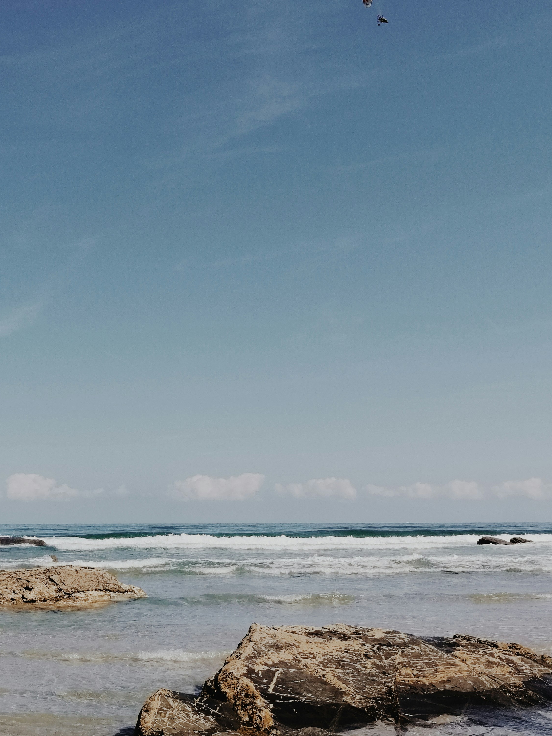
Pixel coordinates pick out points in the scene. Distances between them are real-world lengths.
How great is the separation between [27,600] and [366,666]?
512 inches

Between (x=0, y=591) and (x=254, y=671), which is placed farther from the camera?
(x=0, y=591)

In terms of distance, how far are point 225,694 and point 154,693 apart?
71 cm

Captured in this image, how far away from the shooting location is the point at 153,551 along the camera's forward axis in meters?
46.6

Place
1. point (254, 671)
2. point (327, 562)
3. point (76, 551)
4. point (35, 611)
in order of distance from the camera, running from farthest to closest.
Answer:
point (76, 551) > point (327, 562) > point (35, 611) > point (254, 671)

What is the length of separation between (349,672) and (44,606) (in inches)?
495

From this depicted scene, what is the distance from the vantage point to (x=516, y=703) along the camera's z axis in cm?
852

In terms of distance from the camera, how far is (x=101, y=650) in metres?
12.6

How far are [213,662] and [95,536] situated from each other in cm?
6477

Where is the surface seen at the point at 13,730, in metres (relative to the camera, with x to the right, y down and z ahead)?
(-2.76, 3.81, 7.80)

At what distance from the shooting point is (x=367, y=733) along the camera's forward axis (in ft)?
23.7

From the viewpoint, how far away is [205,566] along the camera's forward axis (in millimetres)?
32457

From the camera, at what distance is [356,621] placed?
16176 millimetres

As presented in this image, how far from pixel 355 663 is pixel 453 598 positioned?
12993 millimetres

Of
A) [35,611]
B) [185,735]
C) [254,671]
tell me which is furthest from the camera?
[35,611]

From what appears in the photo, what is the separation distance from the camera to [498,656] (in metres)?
9.39

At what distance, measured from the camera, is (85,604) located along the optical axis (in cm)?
1874

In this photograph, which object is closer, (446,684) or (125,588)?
(446,684)

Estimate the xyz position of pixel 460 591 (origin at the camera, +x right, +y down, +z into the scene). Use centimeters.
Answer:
(528, 651, 2237)

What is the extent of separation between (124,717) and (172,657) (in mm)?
3532

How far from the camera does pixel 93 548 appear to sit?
51.3 m

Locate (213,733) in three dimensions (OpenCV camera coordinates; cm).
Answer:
(-57, 321, 666)

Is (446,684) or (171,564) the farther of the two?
(171,564)
